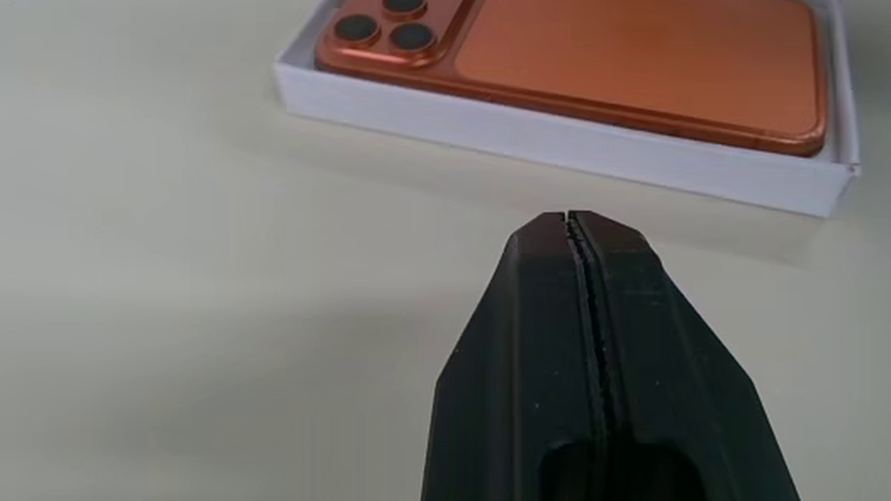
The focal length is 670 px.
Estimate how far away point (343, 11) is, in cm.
21.6
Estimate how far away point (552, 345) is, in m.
0.07
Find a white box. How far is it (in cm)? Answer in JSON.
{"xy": [778, 180], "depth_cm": 18.8}
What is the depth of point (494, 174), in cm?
20.7
